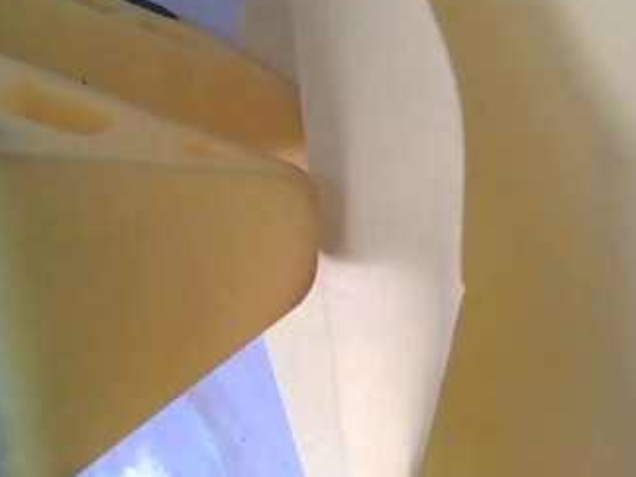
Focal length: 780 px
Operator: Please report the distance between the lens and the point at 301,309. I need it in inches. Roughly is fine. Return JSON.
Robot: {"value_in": 5}
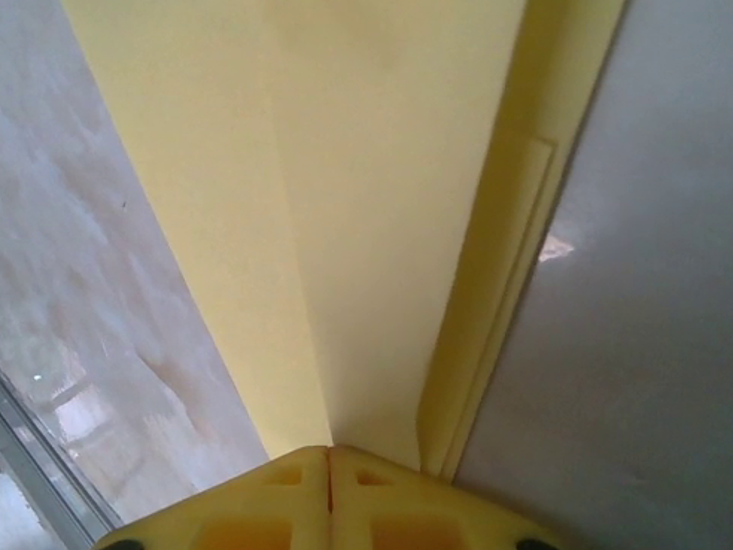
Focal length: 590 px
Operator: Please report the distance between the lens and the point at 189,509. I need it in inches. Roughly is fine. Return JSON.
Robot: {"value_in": 3}
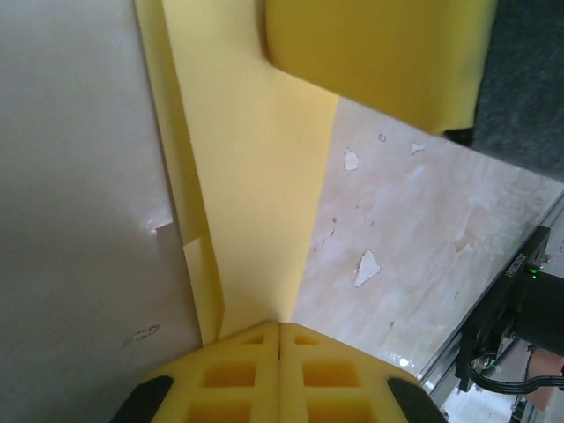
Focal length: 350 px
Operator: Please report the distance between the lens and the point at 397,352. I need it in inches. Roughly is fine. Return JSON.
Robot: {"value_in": 6}
